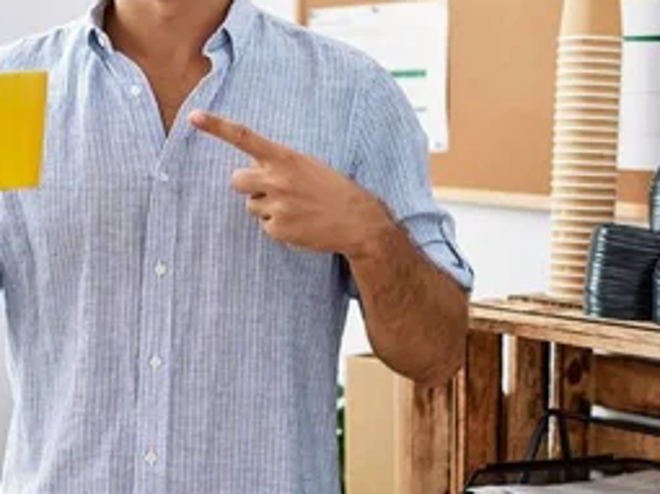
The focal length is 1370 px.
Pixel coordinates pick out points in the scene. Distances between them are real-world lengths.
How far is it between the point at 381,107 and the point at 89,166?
0.97ft

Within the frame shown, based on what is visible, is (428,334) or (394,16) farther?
(394,16)

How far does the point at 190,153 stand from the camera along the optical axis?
50.6 inches

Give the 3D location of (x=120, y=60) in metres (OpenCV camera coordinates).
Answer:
(-0.21, -0.18, 1.34)

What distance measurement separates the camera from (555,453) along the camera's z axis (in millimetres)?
1971

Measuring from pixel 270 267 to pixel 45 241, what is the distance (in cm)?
22

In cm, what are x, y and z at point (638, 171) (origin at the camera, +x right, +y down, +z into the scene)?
(42, -10, 189)

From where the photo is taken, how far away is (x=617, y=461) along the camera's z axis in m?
1.85

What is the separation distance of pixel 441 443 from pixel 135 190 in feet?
2.21

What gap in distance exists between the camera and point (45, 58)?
4.58ft

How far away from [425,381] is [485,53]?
0.82 meters

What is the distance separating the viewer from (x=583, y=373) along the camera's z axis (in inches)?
77.5

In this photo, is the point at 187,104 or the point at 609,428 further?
the point at 609,428

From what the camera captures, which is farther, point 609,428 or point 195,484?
point 609,428

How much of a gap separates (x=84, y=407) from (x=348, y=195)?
0.33 meters

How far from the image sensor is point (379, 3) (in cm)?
225

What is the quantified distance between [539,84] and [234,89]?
80cm

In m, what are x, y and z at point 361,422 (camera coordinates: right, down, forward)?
(0.04, 0.24, 1.93)

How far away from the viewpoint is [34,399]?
133 cm

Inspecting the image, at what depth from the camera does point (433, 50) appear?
2172 mm

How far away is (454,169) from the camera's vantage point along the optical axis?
7.07 ft
